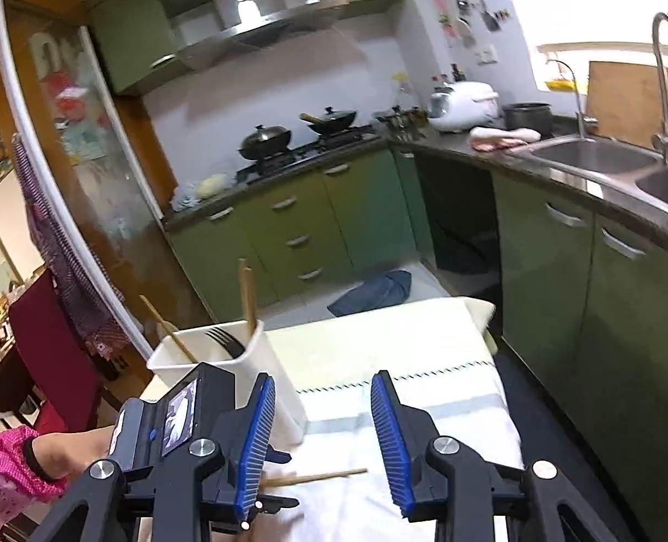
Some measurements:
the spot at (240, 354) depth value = 0.37 m
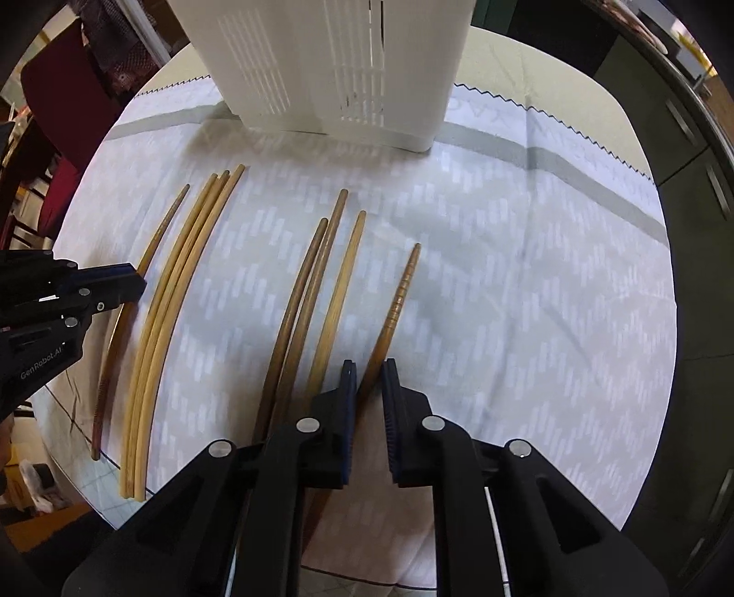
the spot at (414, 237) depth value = 0.14 m
